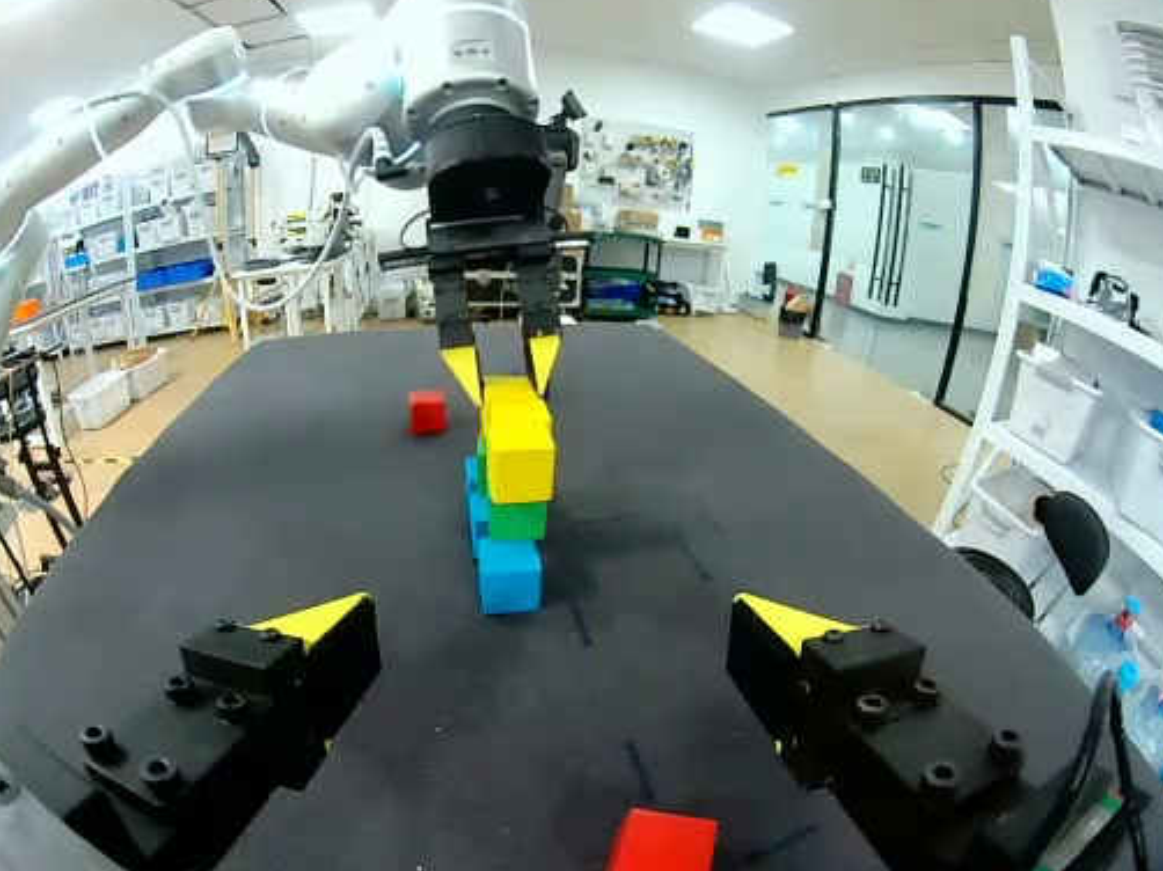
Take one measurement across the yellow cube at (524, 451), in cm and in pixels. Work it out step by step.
True size: about 3.1 cm
Endpoints: (487, 451), (554, 451)
Apparent size = 554 - 487 = 67 px
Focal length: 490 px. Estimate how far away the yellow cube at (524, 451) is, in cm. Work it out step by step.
Distance = focal length * true size / apparent size = 490 * 3.1 / 67 = 22.7 cm
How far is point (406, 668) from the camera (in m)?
0.205
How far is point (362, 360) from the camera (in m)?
0.600
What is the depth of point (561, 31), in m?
3.096
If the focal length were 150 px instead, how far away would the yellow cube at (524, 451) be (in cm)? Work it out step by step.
Distance = focal length * true size / apparent size = 150 * 3.1 / 67 = 6.9 cm
